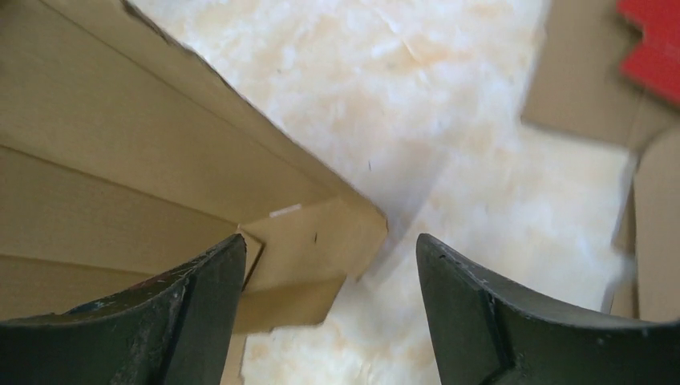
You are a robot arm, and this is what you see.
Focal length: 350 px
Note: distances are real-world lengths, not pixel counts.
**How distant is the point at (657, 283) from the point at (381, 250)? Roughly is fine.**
0.14 meters

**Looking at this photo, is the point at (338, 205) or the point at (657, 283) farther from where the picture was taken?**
the point at (338, 205)

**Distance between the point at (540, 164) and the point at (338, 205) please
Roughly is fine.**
0.13 meters

